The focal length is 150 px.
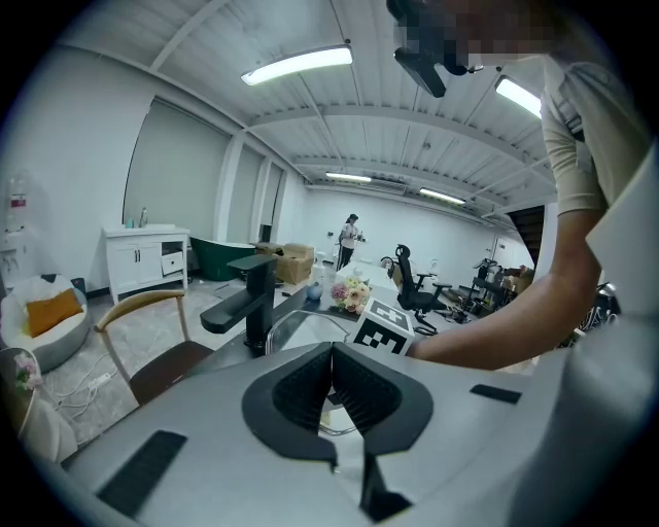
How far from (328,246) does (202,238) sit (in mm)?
3511

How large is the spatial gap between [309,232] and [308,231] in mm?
50

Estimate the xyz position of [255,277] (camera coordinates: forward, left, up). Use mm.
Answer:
(245, 121, -24)

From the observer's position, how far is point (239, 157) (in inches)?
99.52

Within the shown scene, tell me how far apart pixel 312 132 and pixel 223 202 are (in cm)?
211.0

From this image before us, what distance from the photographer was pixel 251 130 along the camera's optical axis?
218.5 cm

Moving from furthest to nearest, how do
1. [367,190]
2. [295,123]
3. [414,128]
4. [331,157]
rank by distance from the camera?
[367,190] > [331,157] > [295,123] > [414,128]

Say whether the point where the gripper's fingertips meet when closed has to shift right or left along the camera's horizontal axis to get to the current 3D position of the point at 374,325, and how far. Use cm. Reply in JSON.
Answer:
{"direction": "right", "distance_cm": 4.4}

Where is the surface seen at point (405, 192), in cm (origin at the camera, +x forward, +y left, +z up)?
(407.8, -225.8, 207.6)

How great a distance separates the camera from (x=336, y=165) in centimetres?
335.9

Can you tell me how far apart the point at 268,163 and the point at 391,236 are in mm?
3854

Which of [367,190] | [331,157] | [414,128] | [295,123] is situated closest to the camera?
[414,128]

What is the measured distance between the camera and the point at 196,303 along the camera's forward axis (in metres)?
1.456

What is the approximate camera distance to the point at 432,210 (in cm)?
395.9

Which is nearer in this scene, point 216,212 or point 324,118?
point 324,118

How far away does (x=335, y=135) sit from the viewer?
2.456 m

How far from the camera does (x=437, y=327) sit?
2015 millimetres

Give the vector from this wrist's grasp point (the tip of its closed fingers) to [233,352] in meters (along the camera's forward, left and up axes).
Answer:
(0.136, 0.190, -0.117)

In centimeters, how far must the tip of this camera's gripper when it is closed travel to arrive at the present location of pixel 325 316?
37.8

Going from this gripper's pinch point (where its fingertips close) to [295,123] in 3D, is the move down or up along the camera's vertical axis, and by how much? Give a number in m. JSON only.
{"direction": "up", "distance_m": 2.560}

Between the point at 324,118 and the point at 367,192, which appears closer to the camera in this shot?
the point at 324,118

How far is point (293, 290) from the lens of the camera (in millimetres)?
2475

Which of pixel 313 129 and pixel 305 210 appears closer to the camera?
pixel 313 129

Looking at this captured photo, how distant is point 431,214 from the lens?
13.091 feet

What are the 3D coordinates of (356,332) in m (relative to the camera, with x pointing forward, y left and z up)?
(0.169, -0.033, -0.081)

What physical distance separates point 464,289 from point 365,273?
13.959 feet

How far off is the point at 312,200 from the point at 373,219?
205.4 cm
